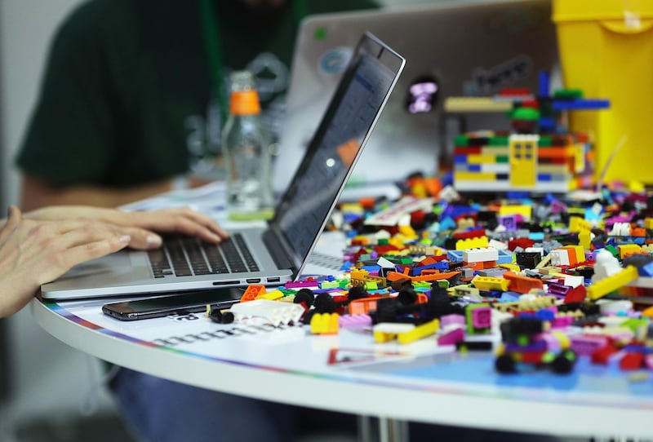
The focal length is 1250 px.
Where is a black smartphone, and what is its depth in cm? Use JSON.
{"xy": [172, 303], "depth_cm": 107.1}
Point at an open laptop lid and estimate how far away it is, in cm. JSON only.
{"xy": [335, 150], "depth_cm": 124.9}
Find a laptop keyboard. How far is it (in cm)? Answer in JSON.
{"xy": [201, 257], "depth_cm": 122.0}
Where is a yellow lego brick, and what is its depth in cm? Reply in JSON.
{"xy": [475, 104], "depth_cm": 146.1}
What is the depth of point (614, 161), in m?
1.463
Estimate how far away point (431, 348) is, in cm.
95.2
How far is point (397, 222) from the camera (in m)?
1.299
